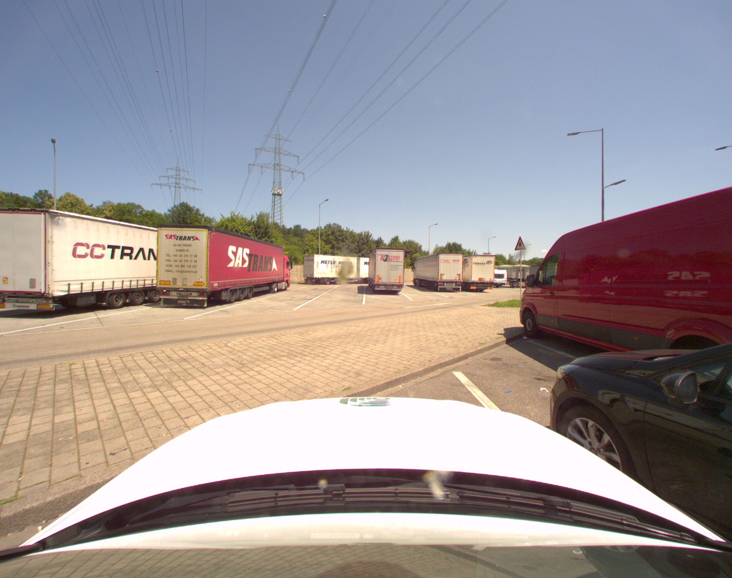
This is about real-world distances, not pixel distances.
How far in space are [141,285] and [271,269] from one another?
31.8 feet

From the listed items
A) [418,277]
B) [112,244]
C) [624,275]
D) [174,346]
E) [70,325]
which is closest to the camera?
[624,275]

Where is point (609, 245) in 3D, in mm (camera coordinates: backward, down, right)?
(-5334, -739, 4110)

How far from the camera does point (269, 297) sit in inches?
857

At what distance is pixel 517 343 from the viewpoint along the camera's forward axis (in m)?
7.46

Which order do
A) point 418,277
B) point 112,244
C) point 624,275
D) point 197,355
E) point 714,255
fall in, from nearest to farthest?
point 714,255, point 624,275, point 197,355, point 112,244, point 418,277

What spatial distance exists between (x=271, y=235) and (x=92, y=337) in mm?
38473

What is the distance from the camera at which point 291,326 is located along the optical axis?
996cm

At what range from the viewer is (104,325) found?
10.6m

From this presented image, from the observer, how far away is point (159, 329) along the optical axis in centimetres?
952

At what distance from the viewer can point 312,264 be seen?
138 feet

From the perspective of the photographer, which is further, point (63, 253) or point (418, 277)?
point (418, 277)

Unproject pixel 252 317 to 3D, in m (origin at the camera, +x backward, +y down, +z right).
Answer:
(-12.62, 1.14, -4.63)

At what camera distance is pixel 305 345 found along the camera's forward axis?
6.62 metres

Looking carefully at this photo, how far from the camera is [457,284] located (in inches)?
1271

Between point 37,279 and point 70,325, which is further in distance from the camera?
point 37,279

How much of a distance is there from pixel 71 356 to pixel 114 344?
1.10 m

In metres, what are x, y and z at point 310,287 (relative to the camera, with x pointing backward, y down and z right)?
(-36.03, -0.20, -6.45)

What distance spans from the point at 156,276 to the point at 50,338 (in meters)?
6.80

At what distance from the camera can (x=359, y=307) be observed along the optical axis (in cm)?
1699

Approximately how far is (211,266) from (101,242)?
4.44m

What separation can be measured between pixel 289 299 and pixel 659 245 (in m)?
19.3

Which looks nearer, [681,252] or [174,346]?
[681,252]
